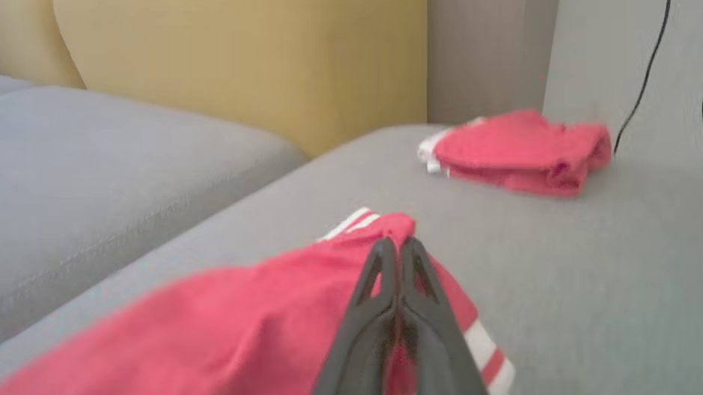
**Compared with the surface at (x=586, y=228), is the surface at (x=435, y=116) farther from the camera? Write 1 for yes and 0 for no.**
1

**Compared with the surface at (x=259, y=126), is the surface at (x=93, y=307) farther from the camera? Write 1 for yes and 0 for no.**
0

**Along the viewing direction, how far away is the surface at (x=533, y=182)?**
about 32.1 cm

